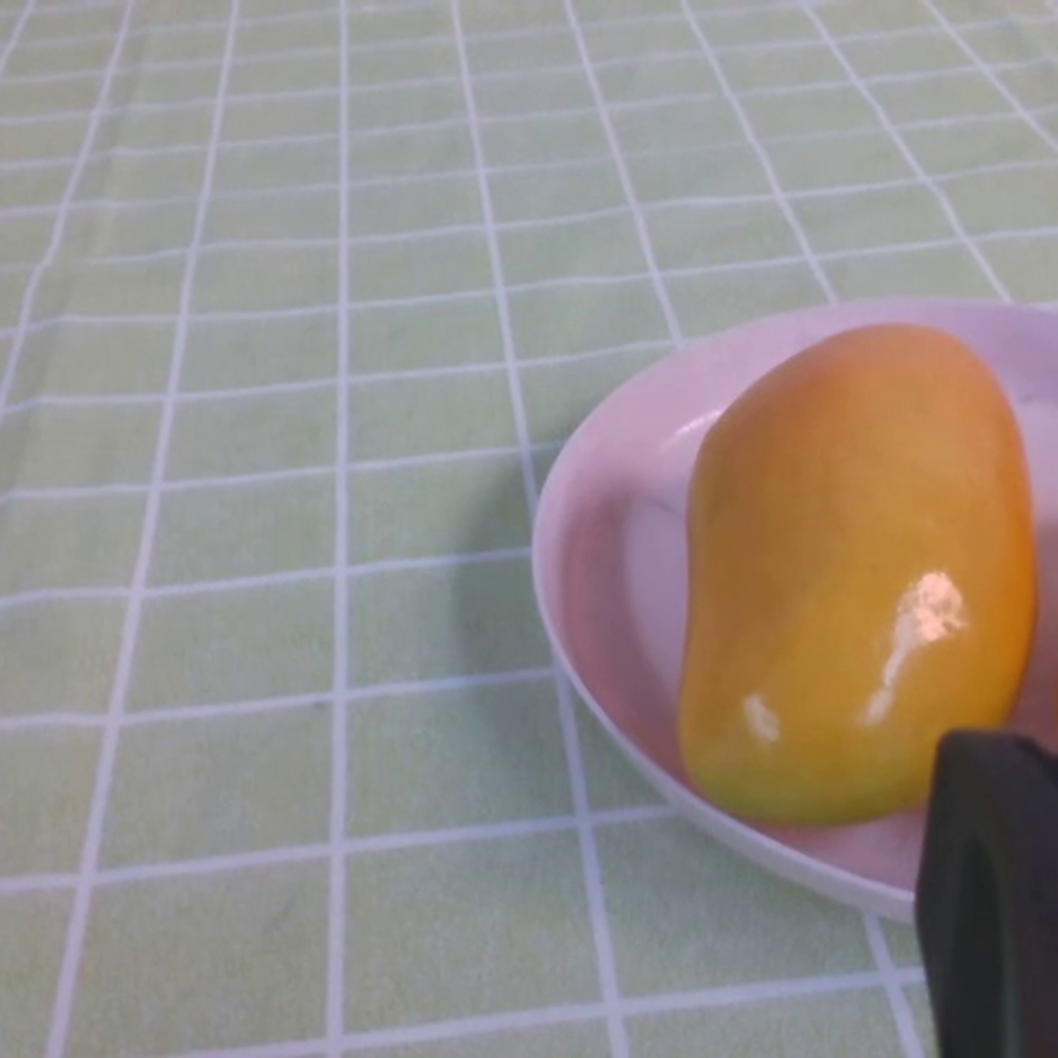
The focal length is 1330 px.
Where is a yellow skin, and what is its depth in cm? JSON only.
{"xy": [865, 578], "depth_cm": 22.9}
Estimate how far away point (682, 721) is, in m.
0.238
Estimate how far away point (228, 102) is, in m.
0.524
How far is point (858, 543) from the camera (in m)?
0.233
